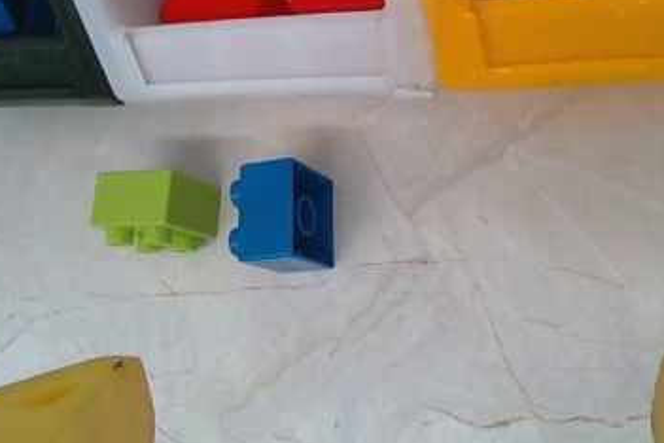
Question: Should a person facing the camera turn left to look at the orange bin at 653,35?
A. yes B. no
Answer: A.

Question: The gripper is over the loose blue lego at 286,214 and must go to the loose green lego at 156,209. Which way across the image should it move, left or right?
A. right B. left
Answer: B.

